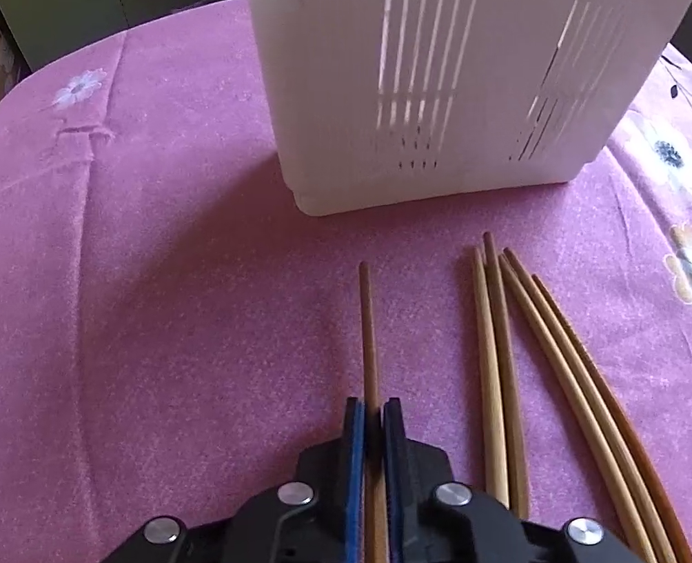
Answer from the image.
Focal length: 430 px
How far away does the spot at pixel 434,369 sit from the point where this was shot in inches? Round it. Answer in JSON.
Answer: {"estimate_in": 5}
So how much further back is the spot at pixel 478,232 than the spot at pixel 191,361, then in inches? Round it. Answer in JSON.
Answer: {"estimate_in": 1}
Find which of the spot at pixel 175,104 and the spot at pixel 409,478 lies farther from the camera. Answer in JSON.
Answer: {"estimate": "spot at pixel 175,104"}
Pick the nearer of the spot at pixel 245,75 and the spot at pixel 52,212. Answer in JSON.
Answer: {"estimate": "spot at pixel 52,212"}
